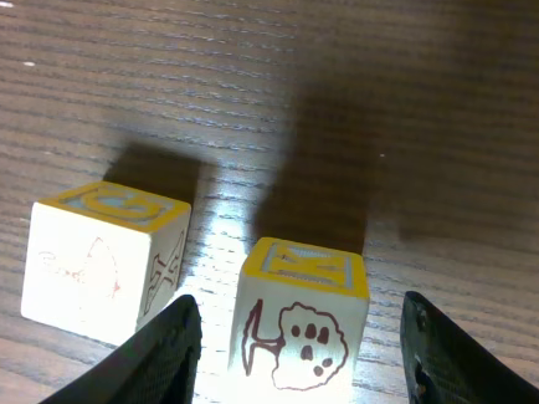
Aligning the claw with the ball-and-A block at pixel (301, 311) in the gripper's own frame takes 0.1 in to the right and 0.3 in up.
